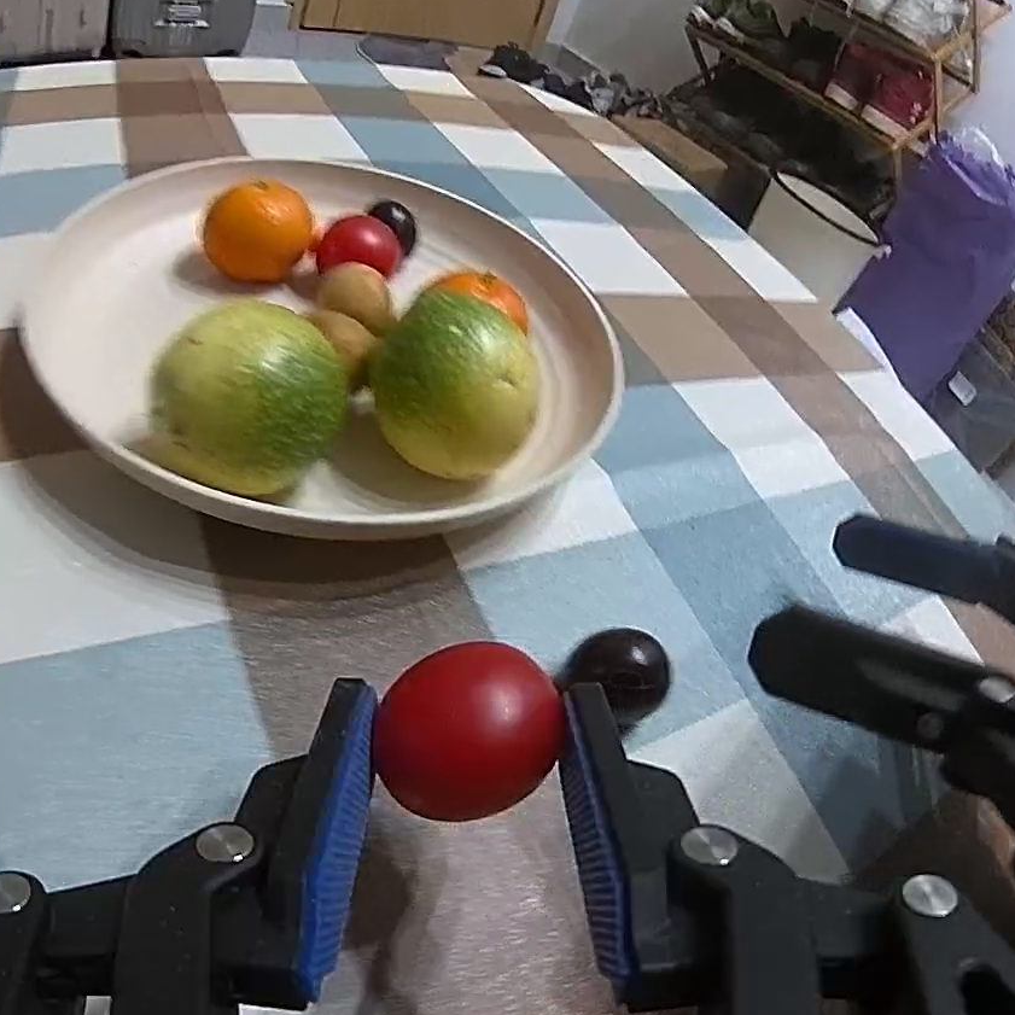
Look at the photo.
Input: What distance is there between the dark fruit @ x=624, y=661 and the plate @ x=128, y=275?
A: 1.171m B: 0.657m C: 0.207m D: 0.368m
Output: C
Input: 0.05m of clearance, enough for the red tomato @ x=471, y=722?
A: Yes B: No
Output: A
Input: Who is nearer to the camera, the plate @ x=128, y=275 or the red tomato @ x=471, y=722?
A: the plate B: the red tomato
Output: B
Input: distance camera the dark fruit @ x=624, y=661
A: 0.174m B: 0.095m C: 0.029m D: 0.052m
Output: A
